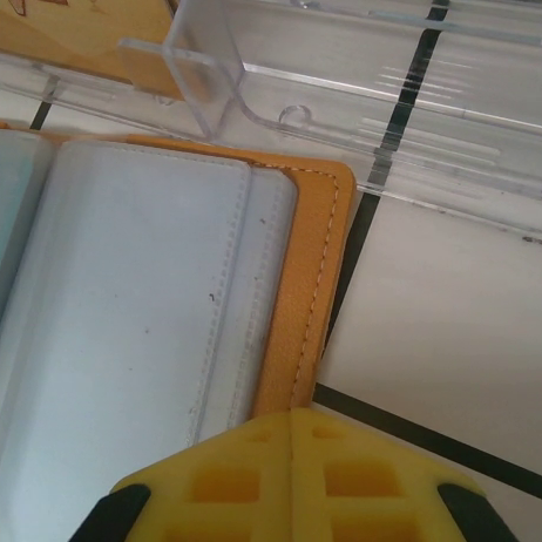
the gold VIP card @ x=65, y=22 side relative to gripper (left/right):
left
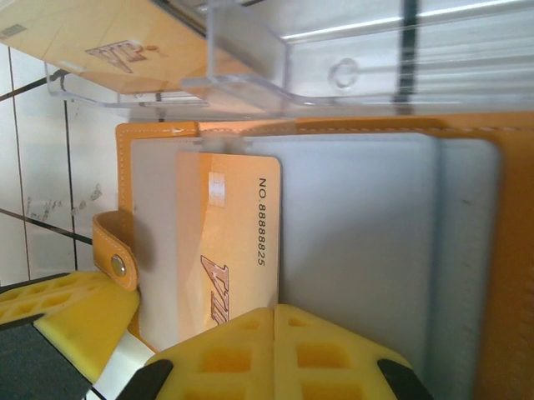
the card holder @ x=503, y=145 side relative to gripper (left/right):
right
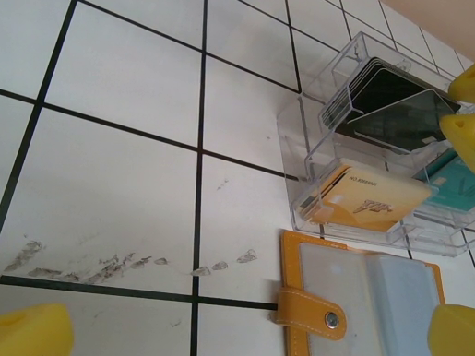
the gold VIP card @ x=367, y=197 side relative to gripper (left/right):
right
